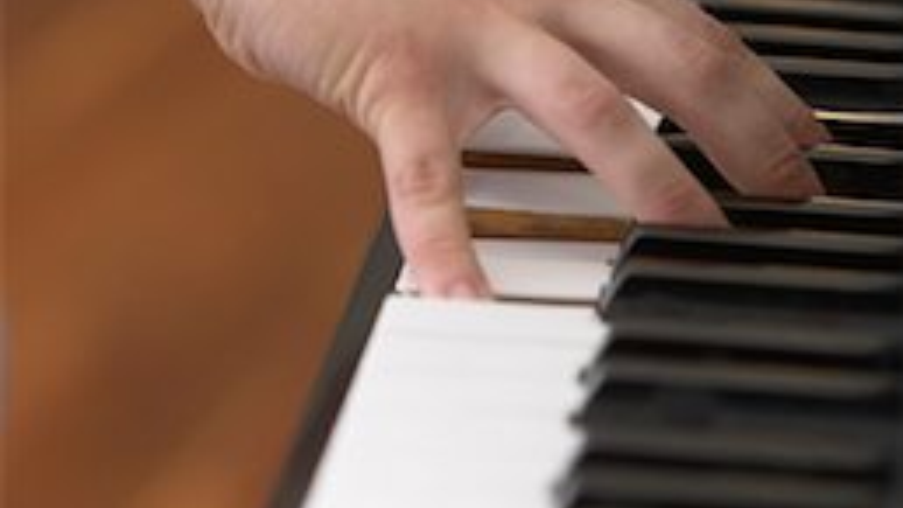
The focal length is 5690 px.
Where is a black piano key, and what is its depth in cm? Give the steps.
Pixel: (719, 492)
Edges: (568, 481), (880, 499)
Apparent span = sqrt((880 - 568)^2 + (499 - 481)^2) = 313 px
Actual span ≈ 7.4 cm
Distance = focal length * actual span / apparent span = 5690 * 7.4 / 313 = 134.5 cm
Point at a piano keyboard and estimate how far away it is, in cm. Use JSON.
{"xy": [621, 306], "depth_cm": 145.4}
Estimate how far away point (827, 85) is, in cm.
160.3
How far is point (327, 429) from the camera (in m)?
1.392
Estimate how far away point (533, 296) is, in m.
1.468
